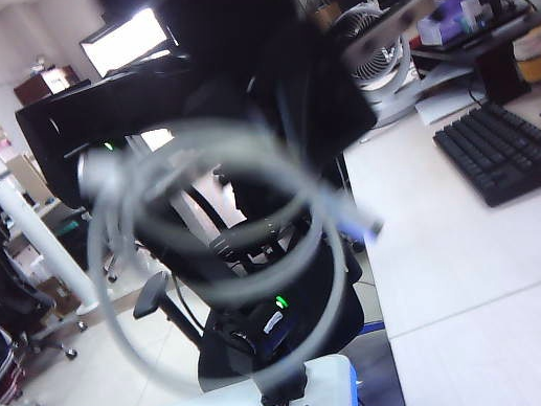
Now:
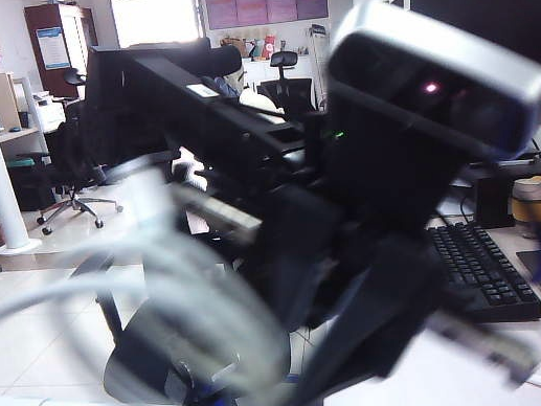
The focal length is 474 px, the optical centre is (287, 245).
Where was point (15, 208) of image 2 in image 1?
[76, 269]
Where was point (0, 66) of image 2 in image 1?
[14, 150]
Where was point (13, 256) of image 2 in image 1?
[92, 312]
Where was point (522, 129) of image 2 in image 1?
moved
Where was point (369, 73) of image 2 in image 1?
moved
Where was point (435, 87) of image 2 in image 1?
out of view
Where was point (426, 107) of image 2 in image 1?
moved
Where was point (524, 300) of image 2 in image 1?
out of view
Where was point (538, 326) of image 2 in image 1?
out of view
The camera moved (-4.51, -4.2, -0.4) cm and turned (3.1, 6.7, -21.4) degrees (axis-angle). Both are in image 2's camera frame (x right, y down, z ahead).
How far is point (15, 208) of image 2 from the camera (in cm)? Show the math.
Match in image 1: (76, 269)
Lens distortion: small
Corrected for the turn = (76, 269) rotated by (-3.1, -6.7, 21.4) degrees = (8, 202)
Shift in x = 8 - 15 = -7 px, too small to triangulate
Depth by eye ~ 348.8 cm
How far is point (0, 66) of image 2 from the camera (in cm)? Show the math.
Match in image 1: (14, 150)
Lens distortion: small
Corrected for the turn = (14, 150) rotated by (-3.1, -6.7, 21.4) degrees = (-5, 62)
Shift in x = -5 - 0 = -5 px, too small to triangulate
Depth by eye ~ 483.5 cm
